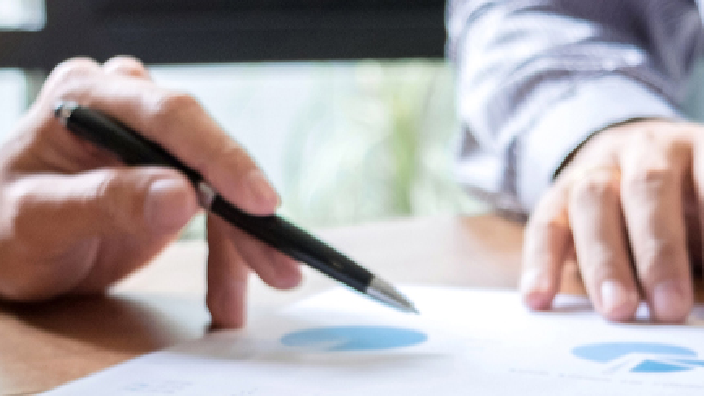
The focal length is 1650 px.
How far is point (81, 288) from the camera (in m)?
0.648
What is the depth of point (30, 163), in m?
0.640
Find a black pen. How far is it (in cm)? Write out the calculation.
Position in the image: (226, 210)
Edges: (59, 104), (414, 310)
Span in pixels = √((414 - 59)² + (310 - 104)²) = 410 px
Real span ≈ 14.6 cm
Distance from the camera = focal length · real span / span in pixels = 1650 · 14.6 / 410 = 58.8 cm
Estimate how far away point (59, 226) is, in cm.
60.2
